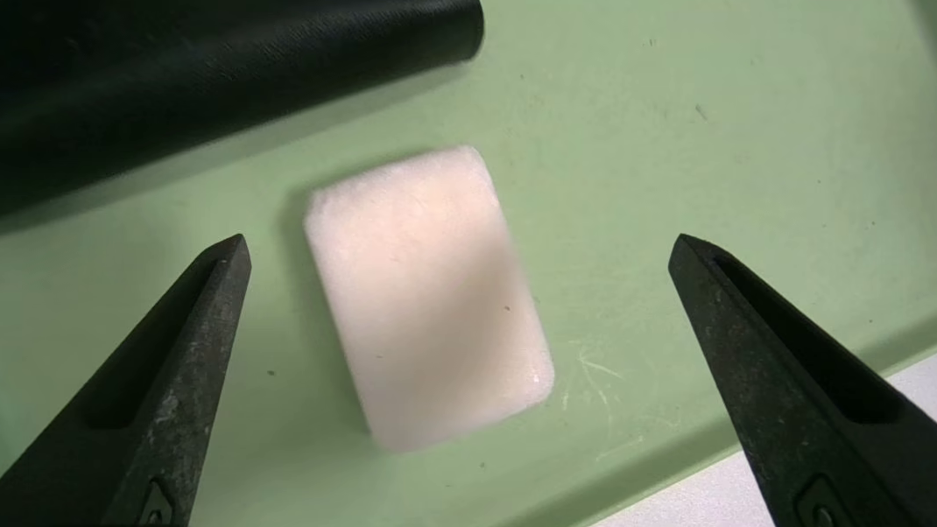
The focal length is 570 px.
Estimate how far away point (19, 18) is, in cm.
16.0
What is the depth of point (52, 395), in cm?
18.4
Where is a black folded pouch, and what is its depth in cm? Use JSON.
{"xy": [159, 69], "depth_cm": 16.1}
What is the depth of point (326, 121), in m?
0.20
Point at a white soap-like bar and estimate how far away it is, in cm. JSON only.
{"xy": [427, 298], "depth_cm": 16.9}
